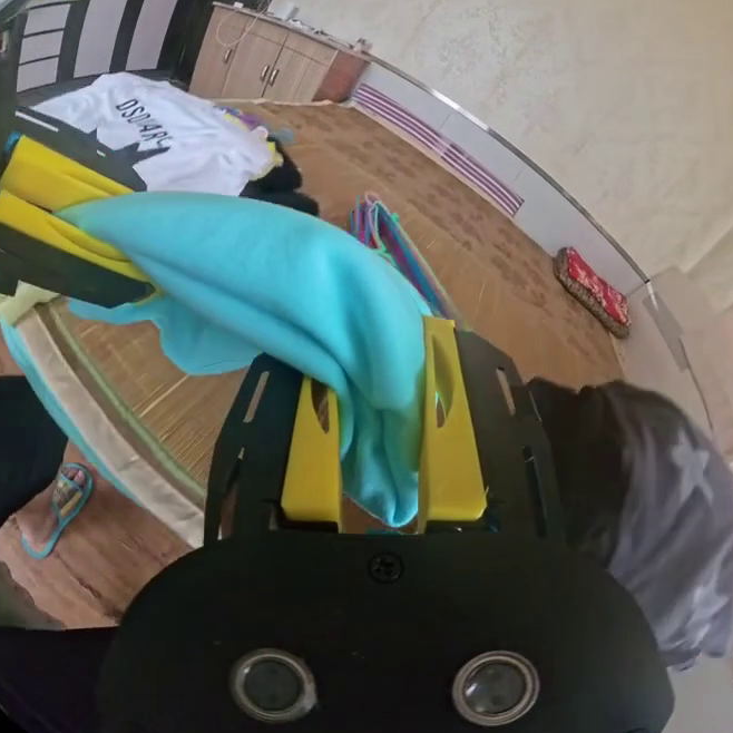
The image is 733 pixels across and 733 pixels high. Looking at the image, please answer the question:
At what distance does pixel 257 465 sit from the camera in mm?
72

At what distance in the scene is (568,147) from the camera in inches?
54.27

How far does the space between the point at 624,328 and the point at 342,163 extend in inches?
73.53

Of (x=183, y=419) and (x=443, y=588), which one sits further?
(x=183, y=419)

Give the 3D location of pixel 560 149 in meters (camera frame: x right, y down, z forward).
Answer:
(1.219, -1.328, 1.410)

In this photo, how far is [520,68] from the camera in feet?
3.919

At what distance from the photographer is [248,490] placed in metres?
0.067

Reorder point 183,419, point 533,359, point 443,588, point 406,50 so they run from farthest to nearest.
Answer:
point 406,50
point 533,359
point 183,419
point 443,588

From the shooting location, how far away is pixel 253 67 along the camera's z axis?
4.773 ft

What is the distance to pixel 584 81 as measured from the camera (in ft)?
3.473

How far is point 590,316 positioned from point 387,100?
2001mm

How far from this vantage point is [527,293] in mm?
1205

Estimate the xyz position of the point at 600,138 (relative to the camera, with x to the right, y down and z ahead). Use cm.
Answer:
(144.1, -135.6, 123.6)

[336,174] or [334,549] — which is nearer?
[334,549]

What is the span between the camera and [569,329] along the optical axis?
1237 millimetres

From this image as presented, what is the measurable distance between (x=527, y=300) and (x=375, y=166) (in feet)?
2.949

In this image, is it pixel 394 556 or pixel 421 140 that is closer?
pixel 394 556

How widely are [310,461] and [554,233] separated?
7.555 ft

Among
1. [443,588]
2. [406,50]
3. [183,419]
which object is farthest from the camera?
[406,50]

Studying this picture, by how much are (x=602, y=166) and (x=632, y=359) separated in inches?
48.23

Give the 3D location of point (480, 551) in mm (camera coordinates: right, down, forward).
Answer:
(20, 34, 50)

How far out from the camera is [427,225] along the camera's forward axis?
1075 mm

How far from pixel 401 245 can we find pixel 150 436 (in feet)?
2.163
